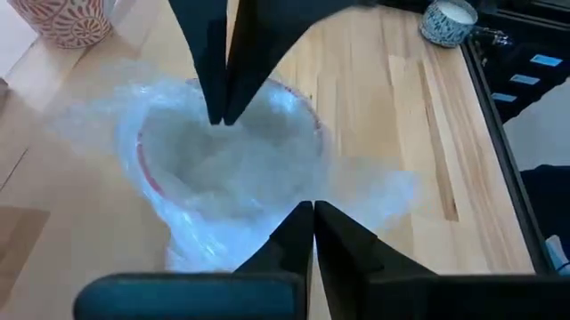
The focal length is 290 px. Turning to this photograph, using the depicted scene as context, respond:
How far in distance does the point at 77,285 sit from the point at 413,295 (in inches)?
8.86

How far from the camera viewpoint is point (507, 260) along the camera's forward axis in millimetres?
252

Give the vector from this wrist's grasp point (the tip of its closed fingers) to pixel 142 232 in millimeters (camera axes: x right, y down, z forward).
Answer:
(-117, 32, 103)

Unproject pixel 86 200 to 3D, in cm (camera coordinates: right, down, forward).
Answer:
(-15.2, 2.8, 21.6)

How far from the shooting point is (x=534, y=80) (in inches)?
19.99

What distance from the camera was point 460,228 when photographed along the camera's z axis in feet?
0.854

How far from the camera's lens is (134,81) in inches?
10.94

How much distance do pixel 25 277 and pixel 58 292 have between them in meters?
0.024

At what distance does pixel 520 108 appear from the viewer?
0.562m

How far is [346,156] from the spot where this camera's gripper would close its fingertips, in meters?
0.176

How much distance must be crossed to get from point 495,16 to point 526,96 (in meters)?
0.204

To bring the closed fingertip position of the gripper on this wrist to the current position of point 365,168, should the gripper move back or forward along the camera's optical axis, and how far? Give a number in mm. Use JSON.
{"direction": "forward", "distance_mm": 165}

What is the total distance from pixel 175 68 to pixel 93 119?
0.092 m

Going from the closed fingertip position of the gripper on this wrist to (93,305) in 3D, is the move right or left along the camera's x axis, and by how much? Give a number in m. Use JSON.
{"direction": "left", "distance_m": 0.034}

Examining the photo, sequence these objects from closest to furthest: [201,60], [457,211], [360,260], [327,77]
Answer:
1. [360,260]
2. [201,60]
3. [457,211]
4. [327,77]

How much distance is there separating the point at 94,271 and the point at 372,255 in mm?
206

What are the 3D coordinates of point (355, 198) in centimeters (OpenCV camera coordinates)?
(6.1, 3.1, 25.7)

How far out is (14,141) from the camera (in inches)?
8.99

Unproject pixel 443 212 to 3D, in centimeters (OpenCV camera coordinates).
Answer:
(14.5, 4.5, 26.6)

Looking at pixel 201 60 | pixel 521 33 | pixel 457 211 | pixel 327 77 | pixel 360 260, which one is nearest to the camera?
pixel 360 260

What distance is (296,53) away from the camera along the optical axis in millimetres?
338

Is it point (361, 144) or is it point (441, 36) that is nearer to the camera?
point (361, 144)

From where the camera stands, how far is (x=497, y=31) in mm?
443

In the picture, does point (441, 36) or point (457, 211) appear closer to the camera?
point (457, 211)

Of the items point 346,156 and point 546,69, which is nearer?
point 346,156

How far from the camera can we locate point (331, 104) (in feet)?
1.012

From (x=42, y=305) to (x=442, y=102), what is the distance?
1.347 ft
